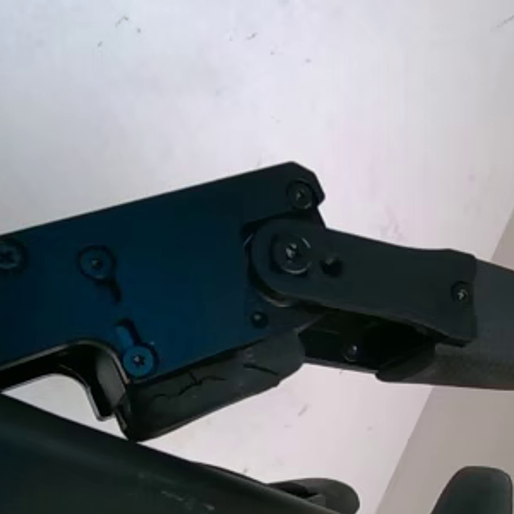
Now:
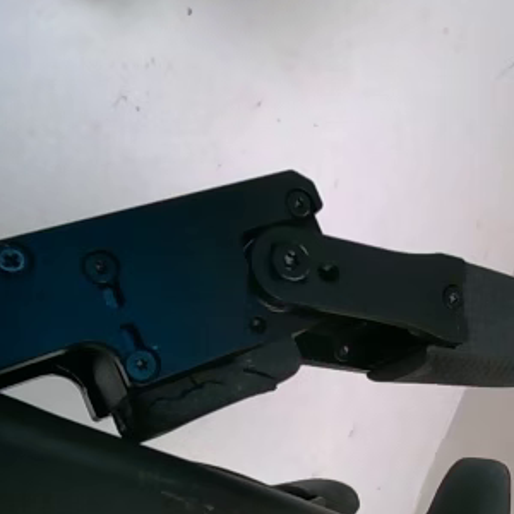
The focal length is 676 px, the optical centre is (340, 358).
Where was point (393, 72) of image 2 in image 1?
[387, 16]
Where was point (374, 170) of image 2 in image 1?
[367, 111]
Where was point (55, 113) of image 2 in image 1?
[63, 25]
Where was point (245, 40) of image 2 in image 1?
out of view
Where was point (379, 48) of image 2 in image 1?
out of view
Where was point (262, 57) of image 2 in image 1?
out of view
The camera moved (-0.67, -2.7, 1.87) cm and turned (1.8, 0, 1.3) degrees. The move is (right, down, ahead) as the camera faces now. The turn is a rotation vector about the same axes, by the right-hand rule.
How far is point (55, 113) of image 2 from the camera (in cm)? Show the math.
Match in image 1: (63, 25)
Lens distortion: small
Corrected for the turn = (63, 25) rotated by (-1.8, 0, -1.3) degrees = (60, 57)
Disparity in y = 57 - 113 = -56 px
Pixels from centre = 57 - 358 = -301 px
Depth = (focal length · move down - pixels from centre · move ahead) / disparity = (676 · (-2.7) - (-301) · 1.87) / (-56) = (-1825.2 - (-562.87)) / (-56) = -1262.33 / (-56) = 22.5 cm
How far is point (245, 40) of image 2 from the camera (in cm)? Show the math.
Match in image 1: out of view, so can't triangulate
Depth by eye ≈ 28.5 cm
